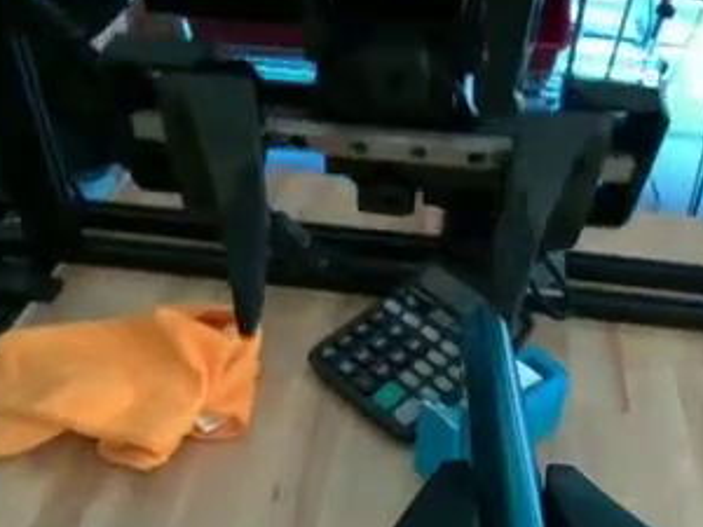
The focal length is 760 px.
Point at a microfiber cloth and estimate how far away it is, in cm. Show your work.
Pixel: (141, 380)
Endpoints: (113, 319), (113, 460)
Span in the image = 460 - 319 = 141 px
True span: about 10.2 cm
Depth = focal length * true span / span in the image = 760 * 10.2 / 141 = 55.0 cm
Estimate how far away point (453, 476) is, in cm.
9.9
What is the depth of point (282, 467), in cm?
52.7
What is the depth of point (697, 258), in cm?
74.8
